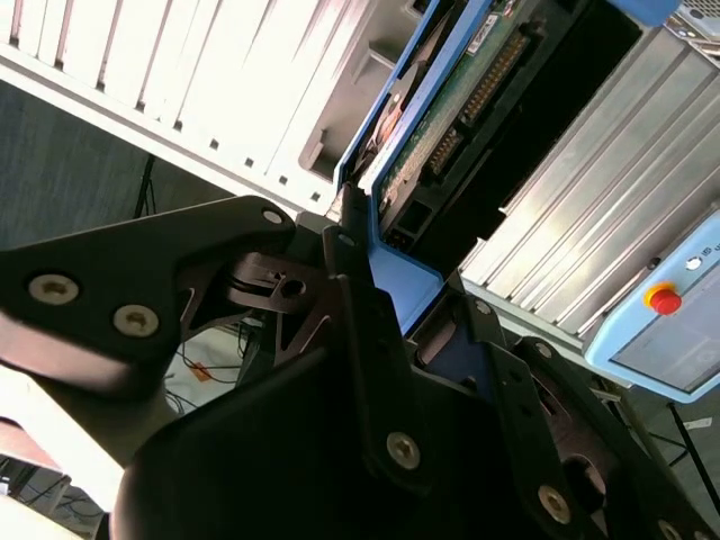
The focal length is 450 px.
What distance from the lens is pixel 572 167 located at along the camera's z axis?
0.474m

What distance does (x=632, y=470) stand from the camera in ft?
0.301

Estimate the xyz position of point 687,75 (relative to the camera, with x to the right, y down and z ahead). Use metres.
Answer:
(0.317, -0.185, 0.425)

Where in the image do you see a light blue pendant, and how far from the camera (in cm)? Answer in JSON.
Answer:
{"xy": [675, 305], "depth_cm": 49.6}

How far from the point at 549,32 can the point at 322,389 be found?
0.100m

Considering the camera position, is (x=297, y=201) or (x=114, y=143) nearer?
(x=297, y=201)

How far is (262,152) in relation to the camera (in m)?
0.469

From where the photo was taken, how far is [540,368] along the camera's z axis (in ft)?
0.380

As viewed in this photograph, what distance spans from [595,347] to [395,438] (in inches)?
22.56

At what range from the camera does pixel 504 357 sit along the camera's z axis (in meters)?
0.102

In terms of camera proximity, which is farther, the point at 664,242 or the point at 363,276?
the point at 664,242

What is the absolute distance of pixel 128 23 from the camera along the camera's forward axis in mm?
404

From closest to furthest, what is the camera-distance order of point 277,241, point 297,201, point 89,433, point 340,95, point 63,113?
point 89,433 → point 277,241 → point 340,95 → point 297,201 → point 63,113

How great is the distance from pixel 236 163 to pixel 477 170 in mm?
396

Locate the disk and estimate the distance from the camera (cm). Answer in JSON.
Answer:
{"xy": [450, 113], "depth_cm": 12.4}

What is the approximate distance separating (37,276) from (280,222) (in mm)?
53

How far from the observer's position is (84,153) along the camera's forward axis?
4.158 ft

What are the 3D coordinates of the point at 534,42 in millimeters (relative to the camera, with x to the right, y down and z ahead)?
(44, -56, 109)

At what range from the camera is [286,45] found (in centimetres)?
41.5
